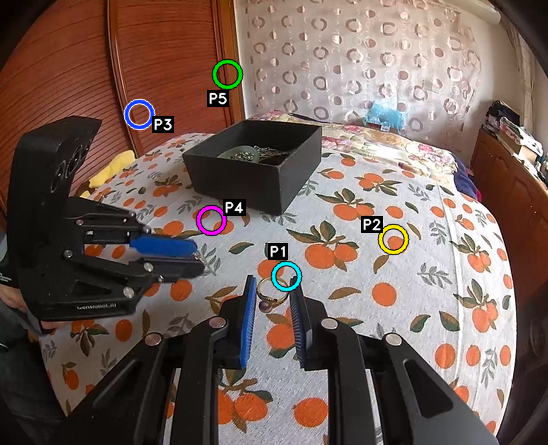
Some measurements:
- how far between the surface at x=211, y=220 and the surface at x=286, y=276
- A string stretched from the surface at x=211, y=220 to the surface at x=286, y=276 would measure 10.4 cm.
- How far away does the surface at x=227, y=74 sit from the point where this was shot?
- The range from the camera to the surface at x=227, y=74 is 107.0 cm.
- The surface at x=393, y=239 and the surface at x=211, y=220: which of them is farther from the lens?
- Comparing how far the surface at x=393, y=239 and the surface at x=211, y=220 are from the camera, the farther is the surface at x=211, y=220.
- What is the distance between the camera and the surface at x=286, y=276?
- In this image, the depth of the surface at x=286, y=276 is roughly 16.3 cm.
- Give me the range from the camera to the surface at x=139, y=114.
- Measured from the camera, the surface at x=139, y=114 is 71.4 cm away.
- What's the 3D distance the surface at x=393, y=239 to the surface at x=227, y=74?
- The segment joining the surface at x=393, y=239 and the surface at x=227, y=74 has a length of 142.2 cm.
